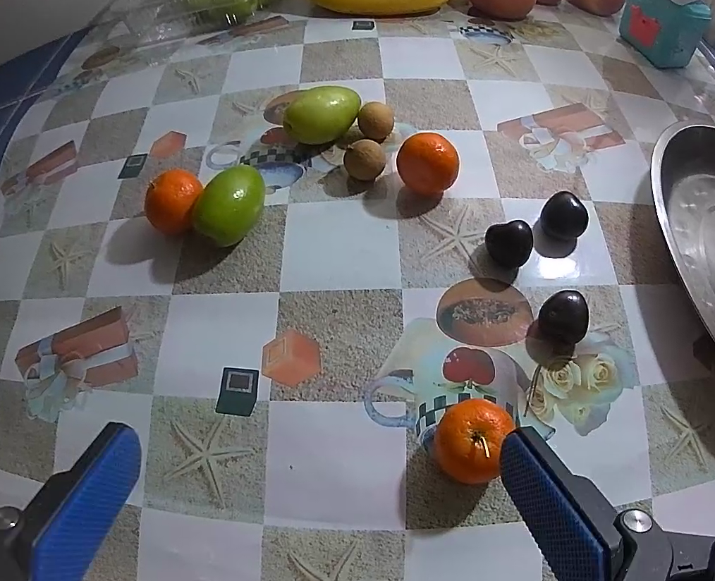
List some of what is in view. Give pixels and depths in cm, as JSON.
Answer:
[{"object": "checked tablecloth", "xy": [329, 459], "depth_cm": 19.7}]

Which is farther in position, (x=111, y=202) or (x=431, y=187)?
(x=111, y=202)

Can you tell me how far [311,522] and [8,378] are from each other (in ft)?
0.74

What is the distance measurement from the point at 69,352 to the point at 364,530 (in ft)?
0.68

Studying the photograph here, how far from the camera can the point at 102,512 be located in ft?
0.25

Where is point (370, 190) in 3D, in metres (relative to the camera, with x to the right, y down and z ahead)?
(0.009, -0.063, 0.270)

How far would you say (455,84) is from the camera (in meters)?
0.31

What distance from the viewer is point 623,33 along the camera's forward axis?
1.158 feet

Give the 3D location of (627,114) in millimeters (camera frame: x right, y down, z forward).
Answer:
(233, -149, 295)

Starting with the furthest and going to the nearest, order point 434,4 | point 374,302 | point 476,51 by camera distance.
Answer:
point 434,4, point 476,51, point 374,302

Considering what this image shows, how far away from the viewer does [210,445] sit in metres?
0.20

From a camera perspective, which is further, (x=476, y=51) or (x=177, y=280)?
(x=476, y=51)

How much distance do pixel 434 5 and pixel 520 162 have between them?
0.21 metres

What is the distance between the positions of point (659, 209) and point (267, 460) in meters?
0.27

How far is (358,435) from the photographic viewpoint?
20.1cm

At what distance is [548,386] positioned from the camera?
208 mm

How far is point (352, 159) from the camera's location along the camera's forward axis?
0.848 feet

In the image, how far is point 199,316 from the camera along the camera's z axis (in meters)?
0.24
